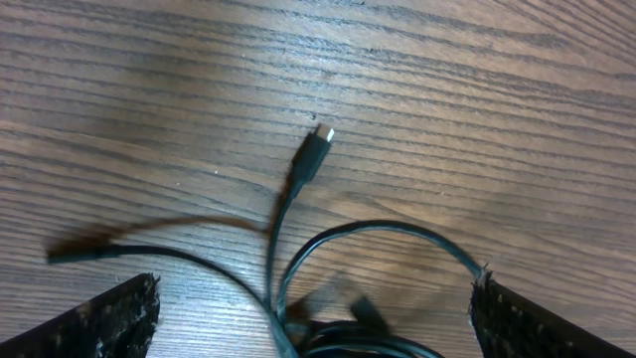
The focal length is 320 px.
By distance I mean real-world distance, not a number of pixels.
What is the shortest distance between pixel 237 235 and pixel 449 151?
0.133m

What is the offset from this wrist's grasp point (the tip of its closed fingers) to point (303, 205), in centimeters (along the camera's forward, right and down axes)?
(8.7, -0.8, -1.9)

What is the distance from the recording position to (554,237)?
0.782 ft

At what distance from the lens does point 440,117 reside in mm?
185

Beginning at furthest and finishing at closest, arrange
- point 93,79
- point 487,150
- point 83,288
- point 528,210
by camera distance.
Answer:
1. point 528,210
2. point 487,150
3. point 83,288
4. point 93,79

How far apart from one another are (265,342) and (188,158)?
0.421 ft

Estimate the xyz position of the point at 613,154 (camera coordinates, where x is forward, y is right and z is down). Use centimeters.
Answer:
(22.6, 20.8, -1.8)

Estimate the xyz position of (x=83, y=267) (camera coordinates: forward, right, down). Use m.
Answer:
(0.164, -0.121, 0.045)

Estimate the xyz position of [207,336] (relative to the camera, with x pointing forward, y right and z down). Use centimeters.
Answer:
(19.5, -6.8, 9.5)

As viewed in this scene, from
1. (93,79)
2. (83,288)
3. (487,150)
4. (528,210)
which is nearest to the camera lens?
(93,79)

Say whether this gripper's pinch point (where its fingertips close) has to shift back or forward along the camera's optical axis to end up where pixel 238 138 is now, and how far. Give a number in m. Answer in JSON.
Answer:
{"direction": "forward", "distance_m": 0.067}

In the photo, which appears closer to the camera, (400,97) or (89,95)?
(89,95)

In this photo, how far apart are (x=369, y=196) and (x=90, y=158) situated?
14.3cm

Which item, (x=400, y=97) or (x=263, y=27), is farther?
(x=400, y=97)

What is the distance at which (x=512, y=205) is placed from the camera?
0.219 meters

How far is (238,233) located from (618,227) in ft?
0.951

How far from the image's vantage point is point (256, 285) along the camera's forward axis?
7.55 inches

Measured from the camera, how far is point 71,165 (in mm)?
148

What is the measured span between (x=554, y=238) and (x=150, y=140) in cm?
27.7

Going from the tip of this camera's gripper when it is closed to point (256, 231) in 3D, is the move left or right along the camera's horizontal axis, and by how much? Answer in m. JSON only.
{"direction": "left", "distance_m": 0.034}

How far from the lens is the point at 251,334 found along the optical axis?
20.2 cm

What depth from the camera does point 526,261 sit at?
0.240m

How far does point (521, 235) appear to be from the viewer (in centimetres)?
23.0

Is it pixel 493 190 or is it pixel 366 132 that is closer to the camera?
pixel 366 132

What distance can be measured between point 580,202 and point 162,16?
289 millimetres

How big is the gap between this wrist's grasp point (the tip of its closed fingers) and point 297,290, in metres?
0.111

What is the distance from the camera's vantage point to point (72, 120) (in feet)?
0.467
